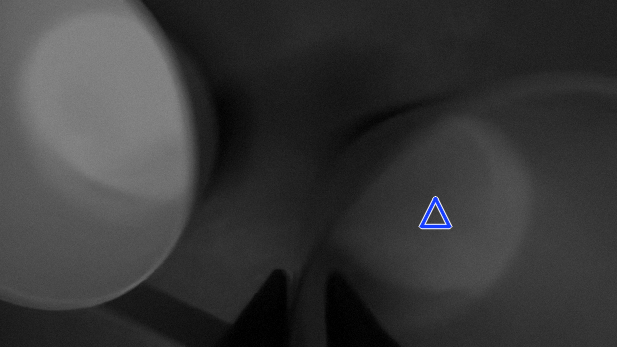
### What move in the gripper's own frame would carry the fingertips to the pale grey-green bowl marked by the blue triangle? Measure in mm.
53 mm to the right, 3 mm up, 38 mm forward.

